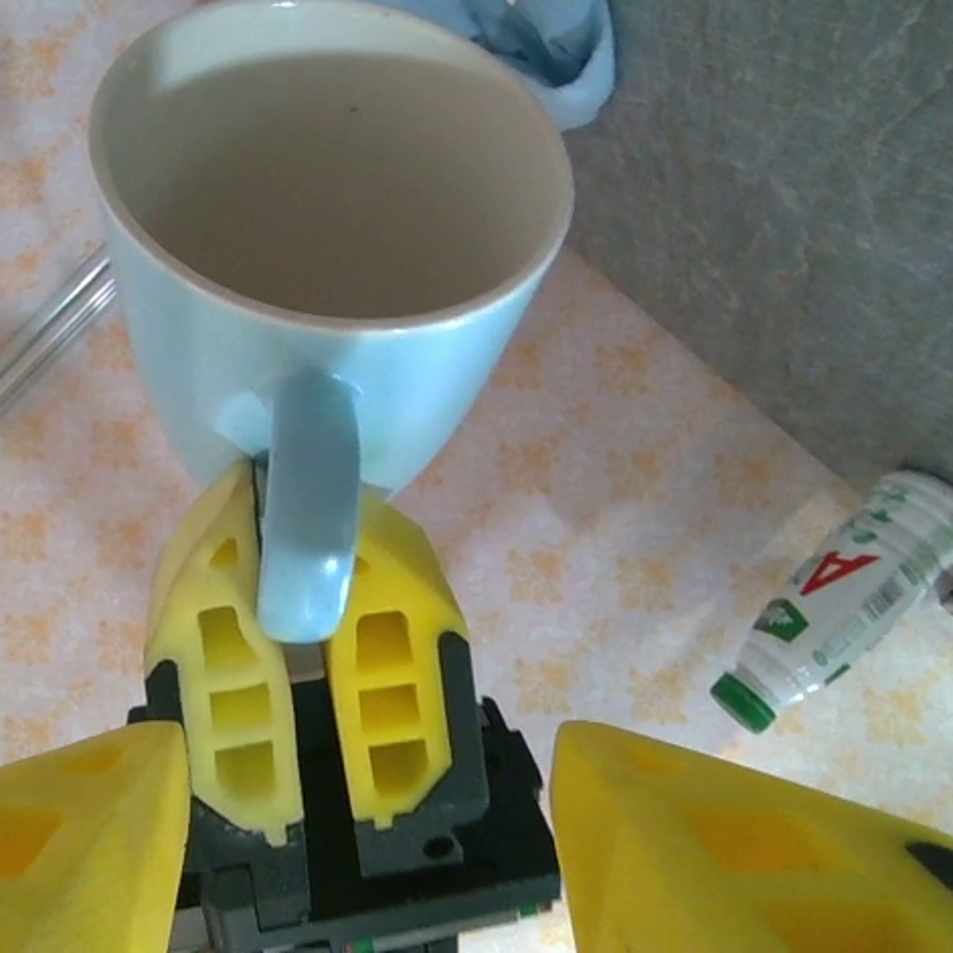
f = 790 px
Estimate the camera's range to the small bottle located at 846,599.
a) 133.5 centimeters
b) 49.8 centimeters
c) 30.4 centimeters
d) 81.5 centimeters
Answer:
b
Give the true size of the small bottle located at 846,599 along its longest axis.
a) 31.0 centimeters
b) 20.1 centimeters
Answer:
b
